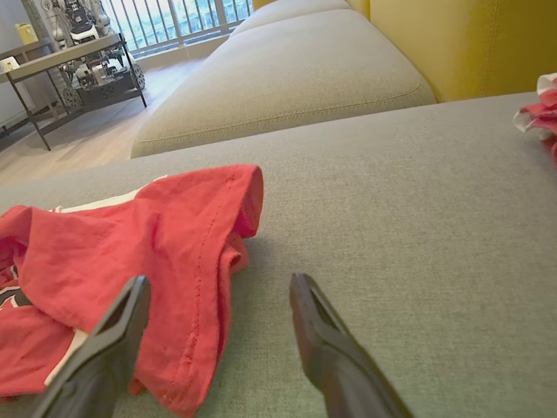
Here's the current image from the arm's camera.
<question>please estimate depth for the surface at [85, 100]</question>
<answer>2.67 metres</answer>
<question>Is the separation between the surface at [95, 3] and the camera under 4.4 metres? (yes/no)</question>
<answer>Yes</answer>
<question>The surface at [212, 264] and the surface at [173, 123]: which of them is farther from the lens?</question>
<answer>The surface at [173, 123]</answer>
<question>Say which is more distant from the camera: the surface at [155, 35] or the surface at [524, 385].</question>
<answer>The surface at [155, 35]</answer>
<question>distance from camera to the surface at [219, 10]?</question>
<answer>3.70 metres</answer>
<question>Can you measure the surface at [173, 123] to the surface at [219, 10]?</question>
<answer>3.57 metres</answer>
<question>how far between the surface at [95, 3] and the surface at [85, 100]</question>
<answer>0.70 metres</answer>
